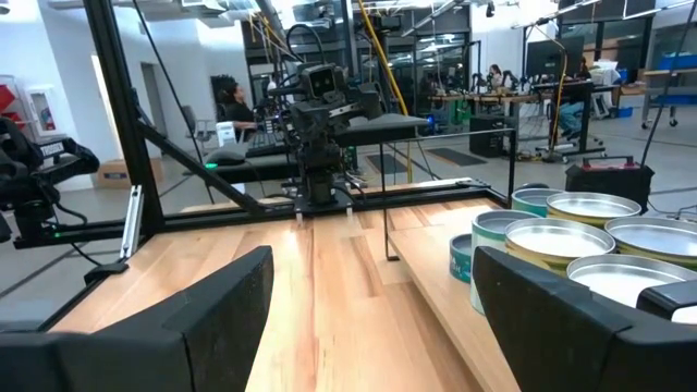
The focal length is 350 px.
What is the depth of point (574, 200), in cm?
30.7
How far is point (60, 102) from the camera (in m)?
4.117
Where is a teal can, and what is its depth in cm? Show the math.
Location: (461, 243)
Edges: (460, 235), (460, 279)
Span in pixels = 279 - 235 = 44 px
Real span ≈ 5.2 cm
Distance = focal length × real span / span in pixels = 350 × 5.2 / 44 = 41.4 cm
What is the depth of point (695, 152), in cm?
379.8
